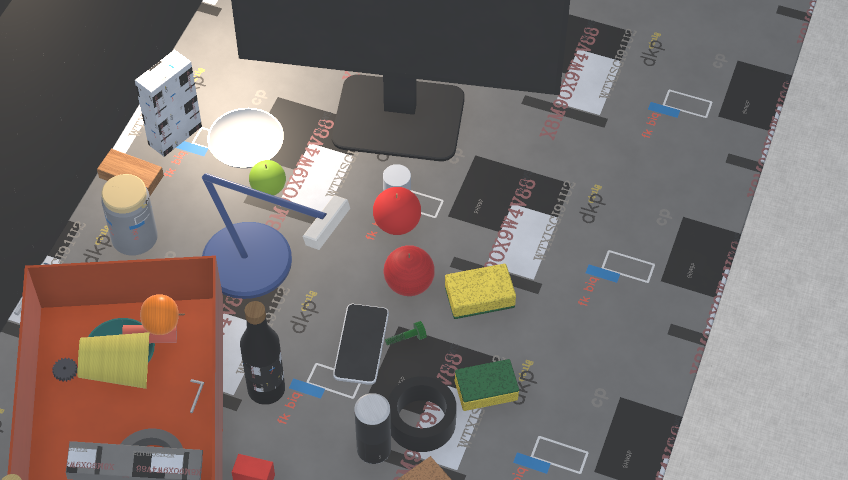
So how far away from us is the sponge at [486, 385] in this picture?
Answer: 8.5 ft.
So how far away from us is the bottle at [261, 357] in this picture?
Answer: 8.2 ft.
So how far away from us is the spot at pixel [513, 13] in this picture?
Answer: 8.8 ft.
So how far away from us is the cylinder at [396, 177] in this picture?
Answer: 9.3 ft.
